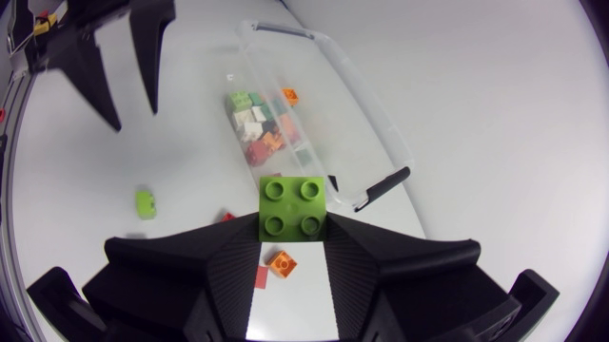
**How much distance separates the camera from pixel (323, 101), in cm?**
about 39.1 cm

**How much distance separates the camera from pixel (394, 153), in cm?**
about 30.2 cm

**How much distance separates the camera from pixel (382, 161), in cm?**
about 32.0 cm

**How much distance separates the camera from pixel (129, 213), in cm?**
about 22.8 cm

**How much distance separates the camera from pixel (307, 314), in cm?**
about 28.0 cm

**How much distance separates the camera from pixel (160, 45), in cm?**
about 10.7 cm

